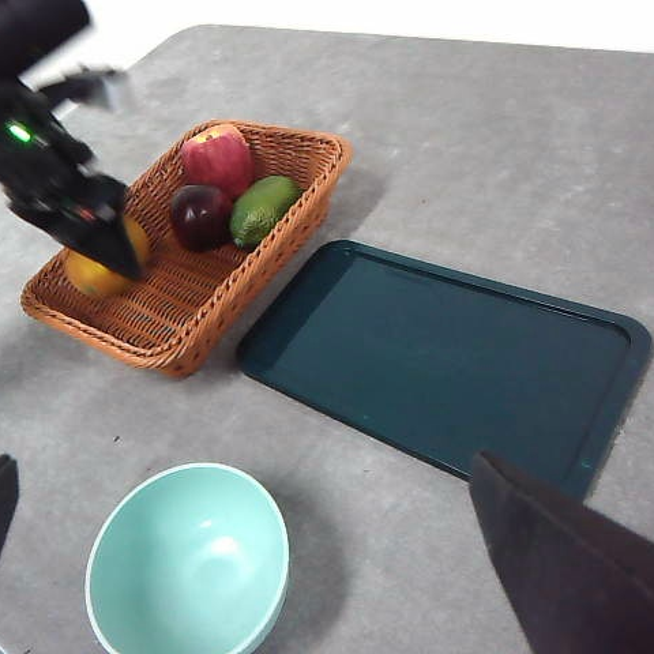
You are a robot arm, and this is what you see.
In a straight line, how far is the bowl at pixel (185, 578) from the fingertips?
around 30.0 cm

Would the hand remain short of the dark green tray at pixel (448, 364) following a 50 cm forward move along its axis?
no

is the dark green tray left of the jaws
no

